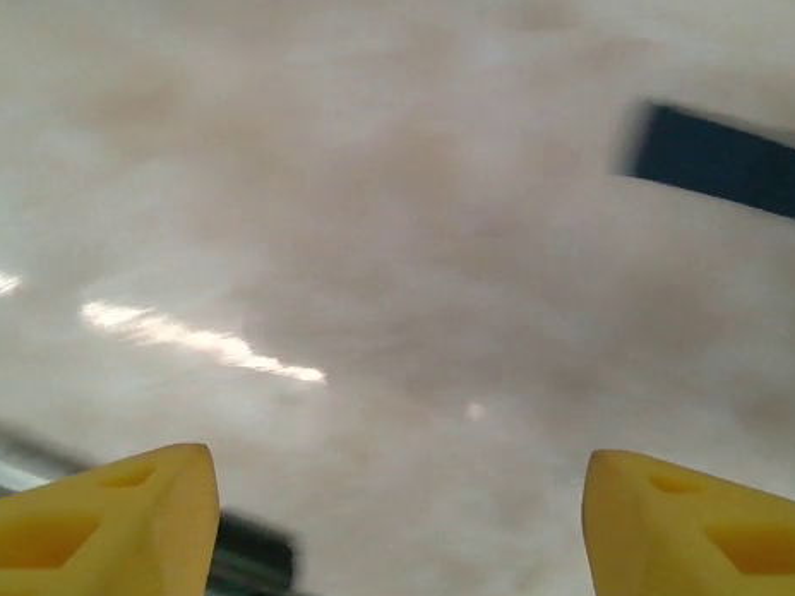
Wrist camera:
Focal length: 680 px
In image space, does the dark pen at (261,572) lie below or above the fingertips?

Below.

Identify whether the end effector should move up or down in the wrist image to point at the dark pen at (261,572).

Down.

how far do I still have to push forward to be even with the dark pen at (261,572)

0.085 m.

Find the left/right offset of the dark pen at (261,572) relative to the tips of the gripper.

Left 0.047 m.

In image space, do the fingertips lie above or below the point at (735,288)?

Below.

